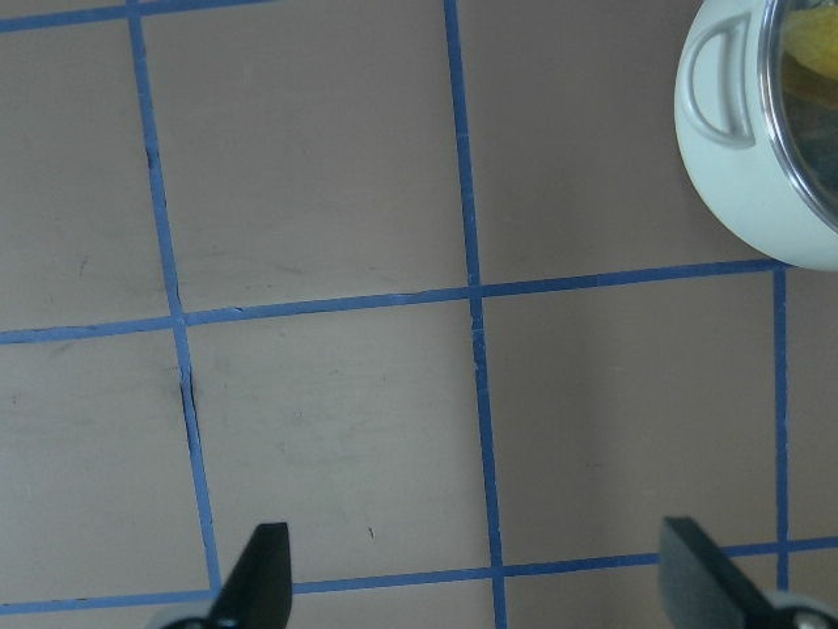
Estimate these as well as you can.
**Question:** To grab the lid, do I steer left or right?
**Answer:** right

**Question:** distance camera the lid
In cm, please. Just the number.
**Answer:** 38.3

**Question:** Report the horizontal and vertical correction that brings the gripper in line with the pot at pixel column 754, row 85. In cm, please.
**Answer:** 17.3 right, 16.7 up

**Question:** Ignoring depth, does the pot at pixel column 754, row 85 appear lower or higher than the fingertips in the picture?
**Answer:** higher

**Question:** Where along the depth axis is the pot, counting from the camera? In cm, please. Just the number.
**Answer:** 33.7

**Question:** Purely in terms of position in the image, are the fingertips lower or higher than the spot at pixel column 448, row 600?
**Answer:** higher

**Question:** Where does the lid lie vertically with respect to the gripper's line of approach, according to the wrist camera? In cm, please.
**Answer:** 20.6 up

